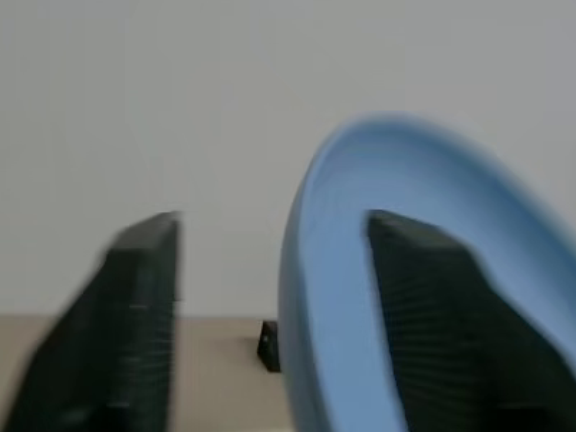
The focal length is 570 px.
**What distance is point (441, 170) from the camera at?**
Point (441, 170) sits about 0.247 m away.

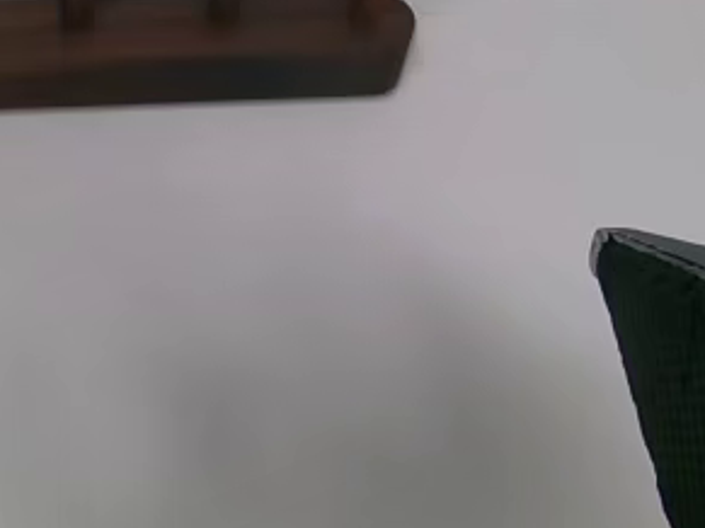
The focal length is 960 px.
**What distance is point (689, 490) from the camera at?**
Point (689, 490) sits about 0.093 m away.

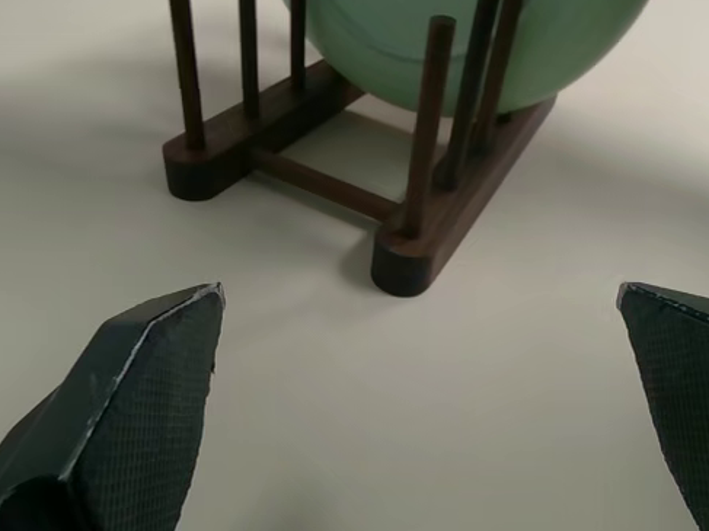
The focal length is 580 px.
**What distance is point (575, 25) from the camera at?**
Point (575, 25) sits about 0.225 m away.

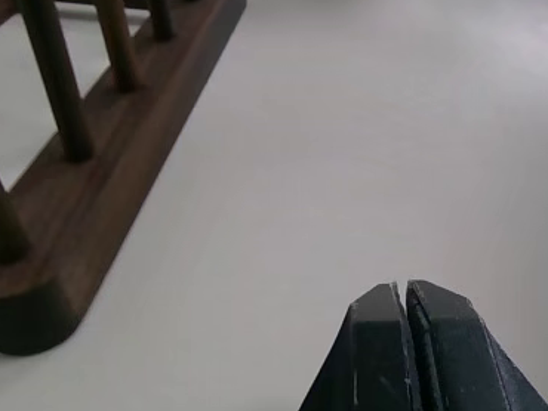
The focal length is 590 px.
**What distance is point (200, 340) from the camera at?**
Point (200, 340) sits about 0.137 m away.

